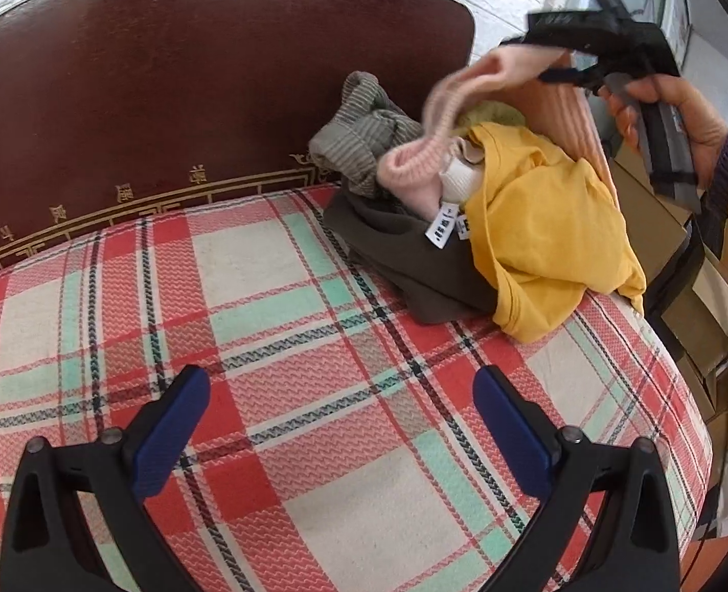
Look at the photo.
Q1. Now determine: pixel (452,312) or the bed at (300,368), which is farther from the camera? Not visible? Then just say 'unknown'.
A1. Between pixel (452,312) and the bed at (300,368), the one lying at greater depth is pixel (452,312).

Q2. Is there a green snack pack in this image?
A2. No

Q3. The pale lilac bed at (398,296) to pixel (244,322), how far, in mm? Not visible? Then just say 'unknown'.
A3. unknown

